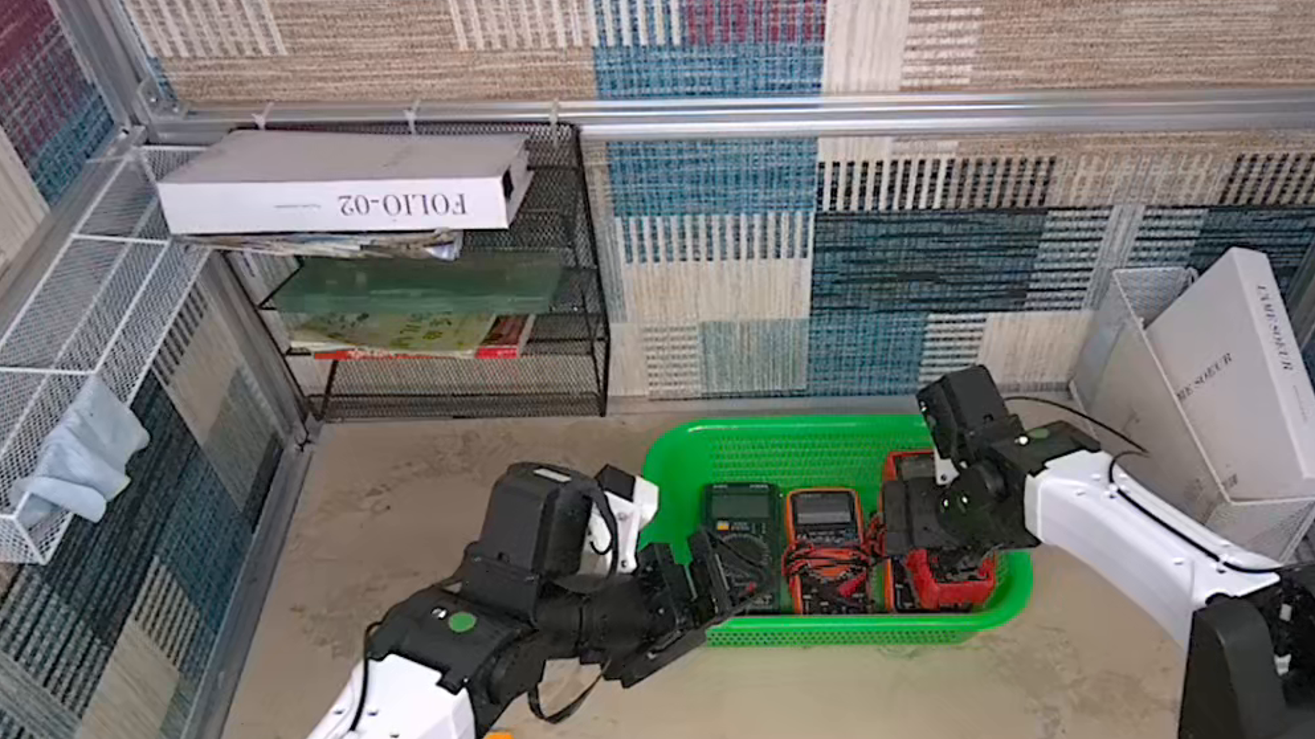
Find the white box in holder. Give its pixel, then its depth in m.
(1229, 354), 0.983 m
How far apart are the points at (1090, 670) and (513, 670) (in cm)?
64.3
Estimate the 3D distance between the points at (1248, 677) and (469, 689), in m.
0.42
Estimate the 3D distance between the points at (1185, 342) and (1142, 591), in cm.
54.1
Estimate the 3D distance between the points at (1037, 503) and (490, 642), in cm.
38.0
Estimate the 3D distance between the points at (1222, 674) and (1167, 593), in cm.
7.0
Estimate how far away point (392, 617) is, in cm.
56.6
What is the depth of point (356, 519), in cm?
113.9
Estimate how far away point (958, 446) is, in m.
0.79
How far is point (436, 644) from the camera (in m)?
0.55
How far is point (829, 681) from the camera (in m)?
0.99
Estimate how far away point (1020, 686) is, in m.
0.99
